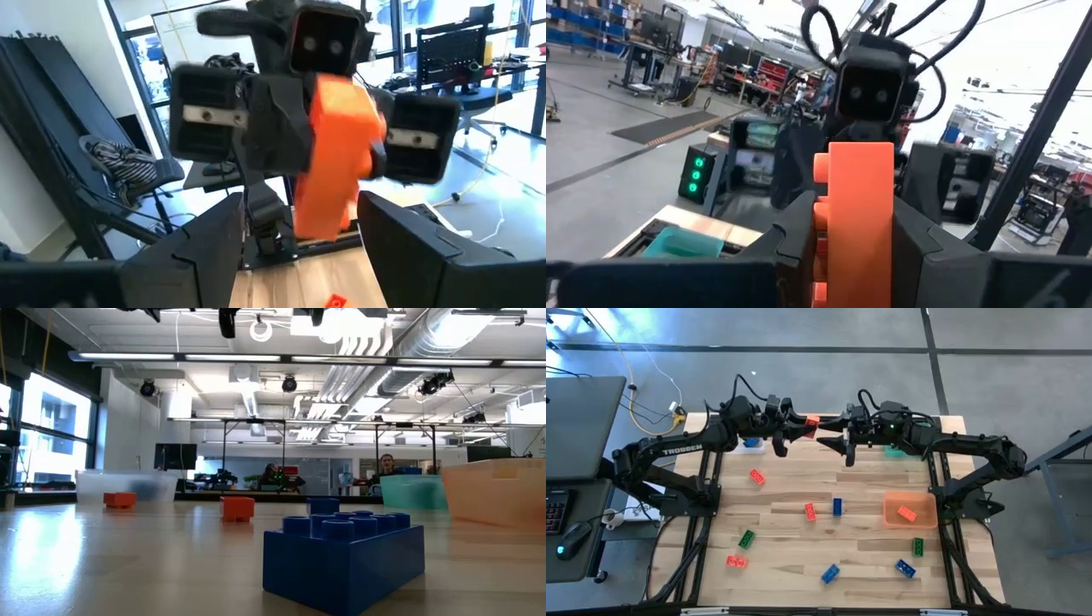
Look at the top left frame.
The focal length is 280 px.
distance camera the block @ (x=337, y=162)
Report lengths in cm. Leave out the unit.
10.9
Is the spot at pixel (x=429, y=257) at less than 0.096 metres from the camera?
Yes
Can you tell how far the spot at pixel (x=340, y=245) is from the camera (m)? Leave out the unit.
0.628
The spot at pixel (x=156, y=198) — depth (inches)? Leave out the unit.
79.7
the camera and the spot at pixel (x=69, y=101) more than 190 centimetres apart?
Yes
